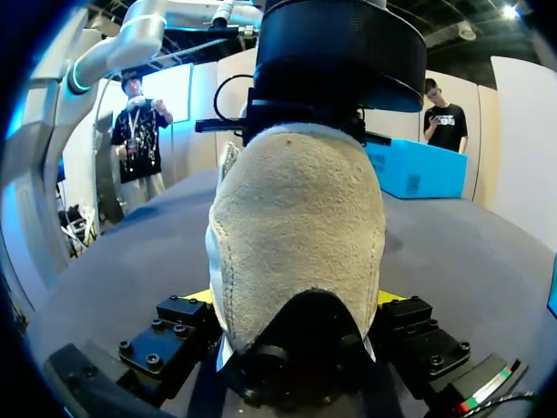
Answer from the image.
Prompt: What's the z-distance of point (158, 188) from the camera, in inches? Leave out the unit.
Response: 53.8

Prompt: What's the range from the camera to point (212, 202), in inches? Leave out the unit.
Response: 15.5

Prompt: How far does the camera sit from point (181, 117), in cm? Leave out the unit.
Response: 160.2

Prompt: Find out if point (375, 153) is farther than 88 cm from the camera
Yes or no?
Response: No

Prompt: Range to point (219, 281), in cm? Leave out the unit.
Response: 6.2

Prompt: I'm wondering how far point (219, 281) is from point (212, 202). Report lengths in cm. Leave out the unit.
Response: 35.6

